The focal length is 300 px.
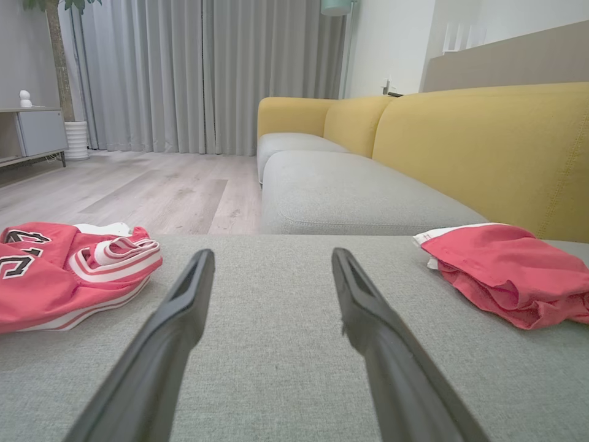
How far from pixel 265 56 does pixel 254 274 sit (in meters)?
3.60

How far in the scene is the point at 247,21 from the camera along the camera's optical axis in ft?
10.68

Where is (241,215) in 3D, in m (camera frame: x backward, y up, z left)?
(-1.653, 0.029, 0.296)

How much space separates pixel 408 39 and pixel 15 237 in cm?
232.4

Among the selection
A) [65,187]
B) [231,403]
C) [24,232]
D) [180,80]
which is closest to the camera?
[231,403]

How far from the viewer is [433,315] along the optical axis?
0.30 metres

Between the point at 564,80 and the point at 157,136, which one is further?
the point at 157,136

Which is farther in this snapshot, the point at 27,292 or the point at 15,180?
the point at 15,180

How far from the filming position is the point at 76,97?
3.21 m

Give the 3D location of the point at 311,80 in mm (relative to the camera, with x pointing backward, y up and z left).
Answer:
(-3543, 1619, -190)

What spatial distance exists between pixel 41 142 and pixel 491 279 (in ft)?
9.49

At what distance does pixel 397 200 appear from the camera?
784 mm

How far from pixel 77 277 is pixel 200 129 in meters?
3.57

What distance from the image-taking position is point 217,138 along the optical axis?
141.43 inches

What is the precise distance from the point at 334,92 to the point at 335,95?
37mm

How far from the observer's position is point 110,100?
3.29 m

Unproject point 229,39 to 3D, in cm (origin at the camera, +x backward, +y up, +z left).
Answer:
(-328.5, 198.7, 71.6)

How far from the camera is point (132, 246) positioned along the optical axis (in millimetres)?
327

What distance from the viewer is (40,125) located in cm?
212.3

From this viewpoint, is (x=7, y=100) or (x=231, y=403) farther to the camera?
(x=7, y=100)

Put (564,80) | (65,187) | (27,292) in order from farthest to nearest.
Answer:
(65,187), (564,80), (27,292)

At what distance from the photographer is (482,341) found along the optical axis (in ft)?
0.89

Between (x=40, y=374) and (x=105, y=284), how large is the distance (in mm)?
87
